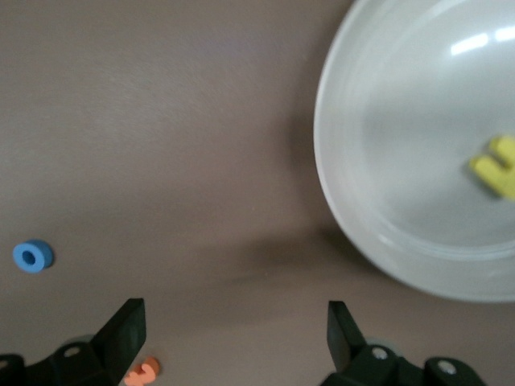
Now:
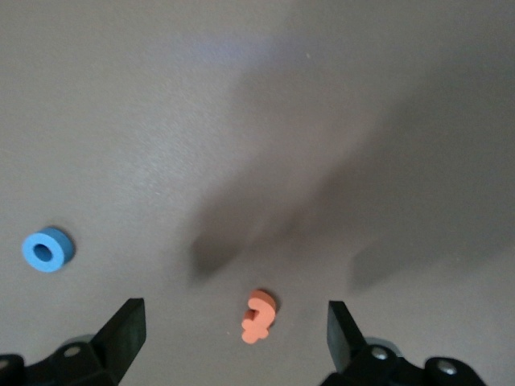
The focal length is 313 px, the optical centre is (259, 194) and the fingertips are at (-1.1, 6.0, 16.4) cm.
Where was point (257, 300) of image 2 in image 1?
[147, 365]
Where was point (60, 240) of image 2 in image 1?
[42, 248]
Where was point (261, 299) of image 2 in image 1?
[149, 365]
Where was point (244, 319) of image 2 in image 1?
[132, 370]
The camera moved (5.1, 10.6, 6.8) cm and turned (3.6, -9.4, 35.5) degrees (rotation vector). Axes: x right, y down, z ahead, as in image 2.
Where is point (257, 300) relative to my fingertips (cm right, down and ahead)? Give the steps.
Match in image 1: (147, 365)
Lens distortion: small
With the camera's turn undone = (147, 365) rotated by (-3.6, 9.4, -35.5) degrees = (323, 407)
Disparity in y = 407 - 300 = 107 px
Pixels from centre = 407 - 194 = 213 px
Depth = (focal length · move down - pixels from centre · move ahead) / disparity = (313 · 10.6 - 213 · 6.8) / 107 = (3317.8 - 1448.4) / 107 = 1869.4 / 107 = 17.5 cm
Right of the camera = (x - centre x) · depth / focal length = (257 - 259) · 17.5 / 313 = -0.1 cm
Down from the camera = (y - centre y) · depth / focal length = (300 - 194) · 17.5 / 313 = 5.9 cm
From the fingertips = (right, down, depth) - fingertips = (-0.1, 5.9, 17.5) - (-1.1, 6.0, 16.4) = (1.0, -0.1, 1.1) cm
Would closing now pinch that exact spot? maybe
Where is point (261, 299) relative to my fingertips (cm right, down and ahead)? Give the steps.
Match in image 1: (149, 365)
Lens distortion: small
With the camera's turn undone = (149, 365) rotated by (-3.6, 9.4, -35.5) degrees = (324, 406)
Disparity in y = 406 - 299 = 107 px
Pixels from centre = 406 - 194 = 212 px
Depth = (focal length · move down - pixels from centre · move ahead) / disparity = (313 · 10.6 - 212 · 6.8) / 107 = (3317.8 - 1441.6) / 107 = 1876.2 / 107 = 17.5 cm
Right of the camera = (x - centre x) · depth / focal length = (261 - 259) · 17.5 / 313 = 0.1 cm
Down from the camera = (y - centre y) · depth / focal length = (299 - 194) · 17.5 / 313 = 5.9 cm
From the fingertips = (right, down, depth) - fingertips = (0.1, 5.9, 17.5) - (-1.1, 6.0, 16.4) = (1.2, -0.1, 1.1) cm
Would closing now pinch that exact spot? maybe
